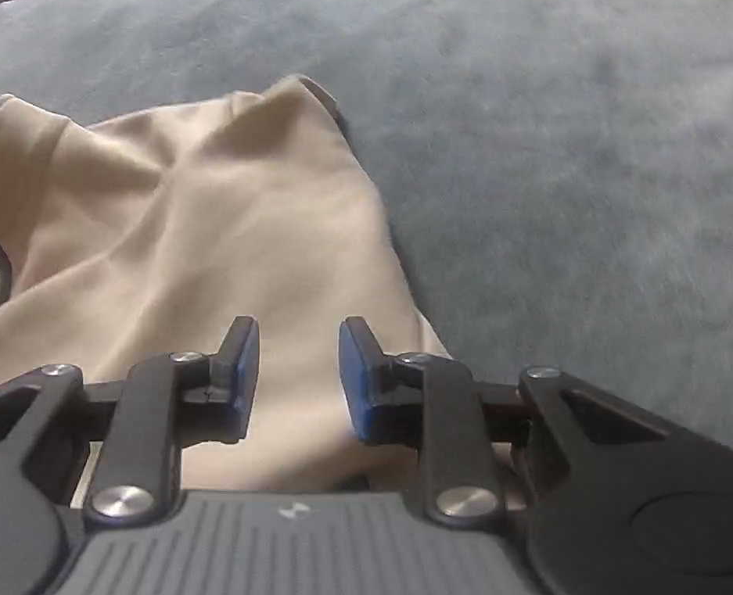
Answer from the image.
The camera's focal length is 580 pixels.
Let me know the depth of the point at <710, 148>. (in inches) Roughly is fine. 9 inches.
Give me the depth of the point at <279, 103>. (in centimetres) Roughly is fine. 26 centimetres.
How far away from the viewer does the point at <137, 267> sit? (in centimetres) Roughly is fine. 26 centimetres.
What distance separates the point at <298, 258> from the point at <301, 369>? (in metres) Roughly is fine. 0.04 metres.
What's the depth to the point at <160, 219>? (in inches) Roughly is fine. 10 inches.
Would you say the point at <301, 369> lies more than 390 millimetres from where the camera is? No.
